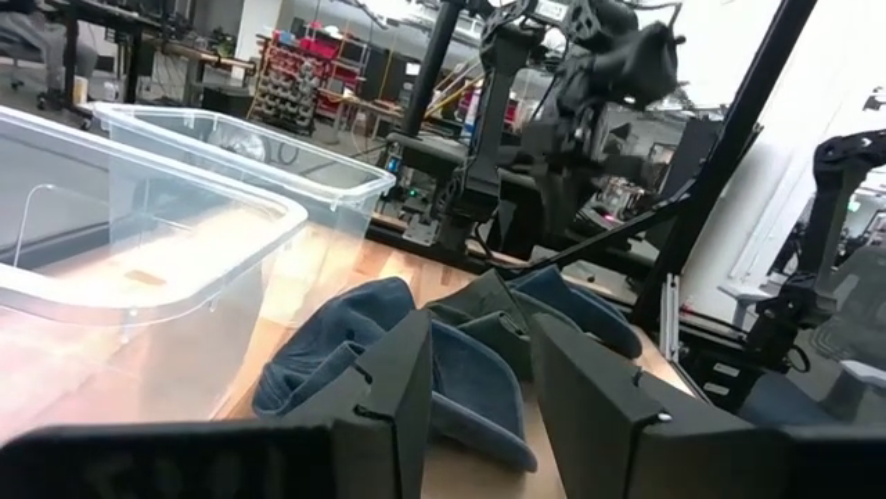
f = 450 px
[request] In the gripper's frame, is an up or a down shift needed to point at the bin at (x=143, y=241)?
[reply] Down.
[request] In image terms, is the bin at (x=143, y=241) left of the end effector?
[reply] Yep.
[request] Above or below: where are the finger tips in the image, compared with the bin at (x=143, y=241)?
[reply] Below.
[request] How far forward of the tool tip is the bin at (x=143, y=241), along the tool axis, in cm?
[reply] 26.7 centimeters.
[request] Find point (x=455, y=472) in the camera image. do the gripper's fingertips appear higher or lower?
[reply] Higher.
